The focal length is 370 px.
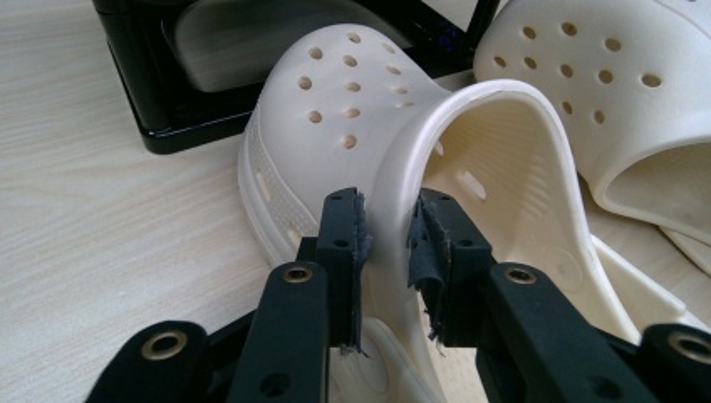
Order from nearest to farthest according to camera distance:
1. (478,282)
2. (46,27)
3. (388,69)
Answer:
(478,282), (388,69), (46,27)

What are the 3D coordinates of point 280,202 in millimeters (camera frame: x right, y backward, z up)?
(-30, -146, 0)

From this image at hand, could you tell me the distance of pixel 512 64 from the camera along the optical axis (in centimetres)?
23.0

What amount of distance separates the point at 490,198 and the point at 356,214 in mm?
104

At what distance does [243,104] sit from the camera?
0.741 ft

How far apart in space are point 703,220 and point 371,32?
0.745 feet

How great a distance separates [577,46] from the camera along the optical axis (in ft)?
0.646

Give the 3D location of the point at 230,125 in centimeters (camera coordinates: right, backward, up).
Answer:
(-7.6, -22.0, 4.6)

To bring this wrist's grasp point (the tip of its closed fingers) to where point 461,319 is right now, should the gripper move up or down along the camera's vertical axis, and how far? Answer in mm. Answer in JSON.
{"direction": "down", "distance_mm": 18}

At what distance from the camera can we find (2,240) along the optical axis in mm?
167

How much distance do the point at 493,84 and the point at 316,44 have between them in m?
0.101

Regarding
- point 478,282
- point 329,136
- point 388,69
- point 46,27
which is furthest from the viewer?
point 46,27

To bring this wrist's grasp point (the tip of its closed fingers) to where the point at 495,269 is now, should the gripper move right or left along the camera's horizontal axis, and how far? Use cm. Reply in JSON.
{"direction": "right", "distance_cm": 1.8}

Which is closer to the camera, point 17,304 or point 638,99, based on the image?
point 17,304

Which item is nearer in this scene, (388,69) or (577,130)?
(388,69)

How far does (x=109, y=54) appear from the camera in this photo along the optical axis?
0.262 meters

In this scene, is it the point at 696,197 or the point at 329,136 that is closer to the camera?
the point at 329,136

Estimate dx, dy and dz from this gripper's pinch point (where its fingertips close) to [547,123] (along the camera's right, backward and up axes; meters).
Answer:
(0.058, -0.013, 0.035)

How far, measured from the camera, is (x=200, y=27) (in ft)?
0.971

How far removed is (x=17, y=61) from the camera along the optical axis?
245 mm

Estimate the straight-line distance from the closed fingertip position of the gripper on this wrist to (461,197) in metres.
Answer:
0.088

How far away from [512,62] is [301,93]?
146 millimetres

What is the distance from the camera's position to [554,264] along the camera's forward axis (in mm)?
156

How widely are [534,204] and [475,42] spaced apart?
0.630ft

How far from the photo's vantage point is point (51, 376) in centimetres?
13.7

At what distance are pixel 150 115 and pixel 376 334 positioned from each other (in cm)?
17.5

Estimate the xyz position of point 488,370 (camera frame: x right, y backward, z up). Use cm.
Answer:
(2.6, -7.1, -3.3)
